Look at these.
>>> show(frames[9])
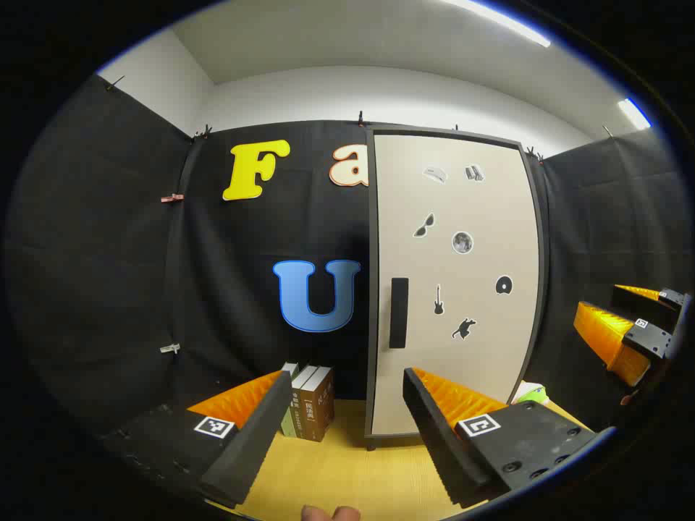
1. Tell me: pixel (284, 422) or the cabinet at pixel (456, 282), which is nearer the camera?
The cabinet at pixel (456, 282)
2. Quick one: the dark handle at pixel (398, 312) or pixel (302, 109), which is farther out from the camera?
Pixel (302, 109)
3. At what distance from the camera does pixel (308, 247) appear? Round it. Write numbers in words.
Thirty-four inches
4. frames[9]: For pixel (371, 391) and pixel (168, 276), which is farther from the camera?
Pixel (168, 276)
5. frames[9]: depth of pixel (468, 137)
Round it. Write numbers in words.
Seventeen inches
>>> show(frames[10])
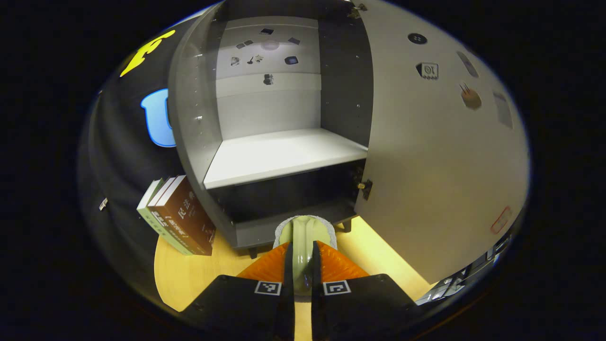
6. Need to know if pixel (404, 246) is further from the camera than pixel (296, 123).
No
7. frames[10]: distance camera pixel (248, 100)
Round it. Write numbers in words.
Sixteen inches
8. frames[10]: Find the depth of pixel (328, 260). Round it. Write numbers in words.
Four inches
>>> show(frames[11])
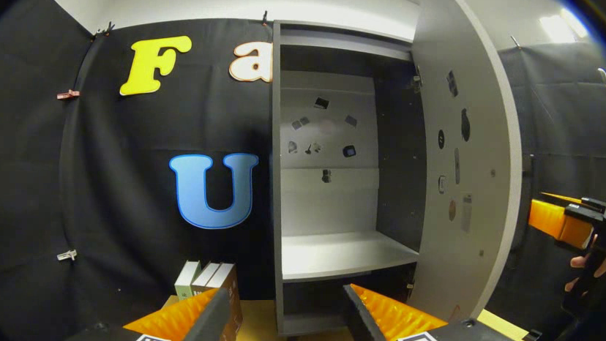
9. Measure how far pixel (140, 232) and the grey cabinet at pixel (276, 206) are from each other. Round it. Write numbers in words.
Twenty-five inches
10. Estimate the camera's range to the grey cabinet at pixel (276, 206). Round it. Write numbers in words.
Seventeen inches
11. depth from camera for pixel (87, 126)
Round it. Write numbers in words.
Twenty-two inches
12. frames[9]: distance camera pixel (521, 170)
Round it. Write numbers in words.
Sixteen inches
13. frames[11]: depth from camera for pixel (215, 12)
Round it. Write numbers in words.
Thirty-three inches
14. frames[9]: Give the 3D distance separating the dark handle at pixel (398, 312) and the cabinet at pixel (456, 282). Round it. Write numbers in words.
Five inches
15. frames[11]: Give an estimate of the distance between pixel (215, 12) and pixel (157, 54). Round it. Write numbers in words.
Fifteen inches
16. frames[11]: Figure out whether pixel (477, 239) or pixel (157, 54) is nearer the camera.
Pixel (477, 239)
